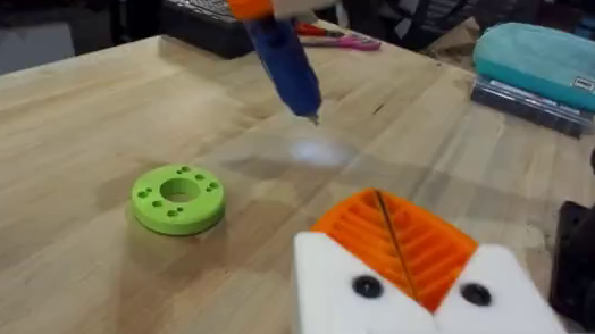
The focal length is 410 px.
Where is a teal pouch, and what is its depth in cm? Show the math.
Pixel: (550, 63)
Edge pixels: (540, 95), (561, 32)
Size in the image = sqrt((561 - 540)^2 + (95 - 32)^2) = 66 px
Real size: about 11.2 cm
Distance from the camera = focal length * real size / size in the image = 410 * 11.2 / 66 = 69.6 cm
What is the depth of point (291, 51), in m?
0.367
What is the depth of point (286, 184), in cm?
46.7
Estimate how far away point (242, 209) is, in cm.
42.3
